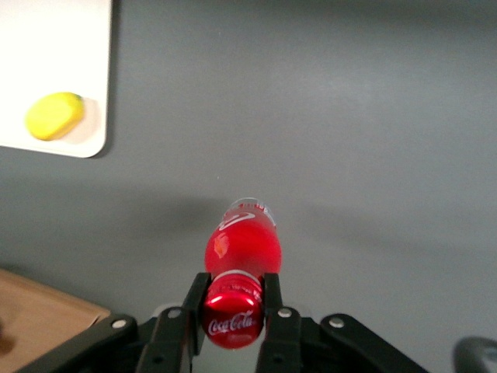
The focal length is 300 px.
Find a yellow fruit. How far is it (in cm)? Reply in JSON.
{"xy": [57, 112], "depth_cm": 39.5}
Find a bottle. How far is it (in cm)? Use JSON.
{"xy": [244, 249], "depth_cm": 16.9}
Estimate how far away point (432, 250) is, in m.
0.490
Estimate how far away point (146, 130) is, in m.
0.444
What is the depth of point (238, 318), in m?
0.121
